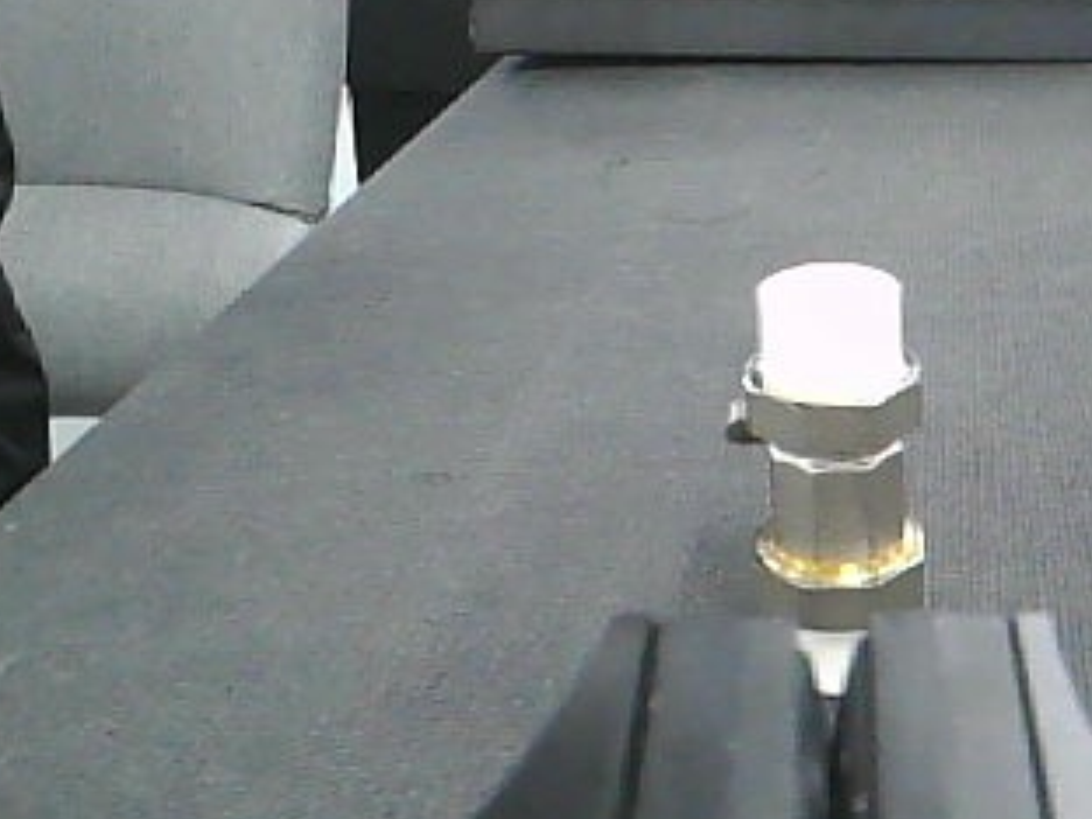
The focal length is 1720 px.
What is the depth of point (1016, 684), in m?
0.10
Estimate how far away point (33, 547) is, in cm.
46.0
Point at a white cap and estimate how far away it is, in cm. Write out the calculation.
Location: (827, 316)
Edges: (757, 334), (901, 334)
Span in the image = 901 - 757 = 144 px
True span ≈ 3.2 cm
Depth = focal length · true span / span in the image = 1720 · 3.2 / 144 = 38.2 cm
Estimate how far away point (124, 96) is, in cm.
115.5
